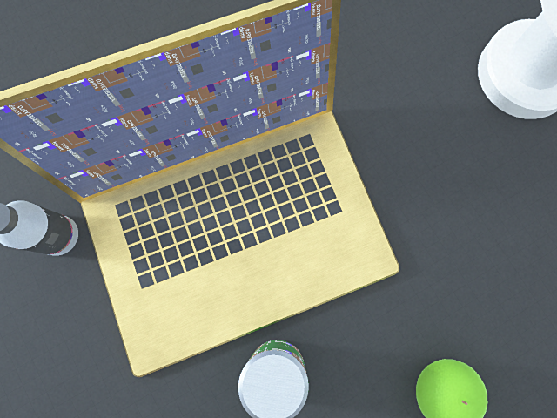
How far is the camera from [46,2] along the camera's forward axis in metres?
0.644

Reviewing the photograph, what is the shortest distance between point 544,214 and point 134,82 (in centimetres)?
51.4

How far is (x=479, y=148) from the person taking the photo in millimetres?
586

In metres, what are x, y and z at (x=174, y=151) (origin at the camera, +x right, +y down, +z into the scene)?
(-0.124, -0.068, 0.542)

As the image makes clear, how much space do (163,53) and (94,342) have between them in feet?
1.166

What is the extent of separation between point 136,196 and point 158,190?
0.095 ft

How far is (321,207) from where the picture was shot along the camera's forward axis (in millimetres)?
562

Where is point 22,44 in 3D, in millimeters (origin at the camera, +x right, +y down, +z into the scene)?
(-352, -226, 631)

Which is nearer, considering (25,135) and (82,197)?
(25,135)

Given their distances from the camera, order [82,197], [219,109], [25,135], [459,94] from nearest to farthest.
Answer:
[25,135] → [219,109] → [82,197] → [459,94]

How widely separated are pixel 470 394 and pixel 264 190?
0.328 m

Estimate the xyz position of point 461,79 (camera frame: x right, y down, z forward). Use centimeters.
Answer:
(25.3, -17.8, 60.6)

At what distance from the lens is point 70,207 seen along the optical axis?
0.583 metres

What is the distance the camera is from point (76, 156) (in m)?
0.481

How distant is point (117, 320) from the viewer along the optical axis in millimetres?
542

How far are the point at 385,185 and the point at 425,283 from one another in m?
0.134

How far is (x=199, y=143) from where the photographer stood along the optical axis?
544 mm

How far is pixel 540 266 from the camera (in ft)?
1.813

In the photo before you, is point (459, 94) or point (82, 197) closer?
point (82, 197)

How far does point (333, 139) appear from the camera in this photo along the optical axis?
581 millimetres

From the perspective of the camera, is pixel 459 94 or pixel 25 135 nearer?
pixel 25 135

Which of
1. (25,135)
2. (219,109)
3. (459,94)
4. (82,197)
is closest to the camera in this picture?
(25,135)

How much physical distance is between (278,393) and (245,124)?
0.303 meters
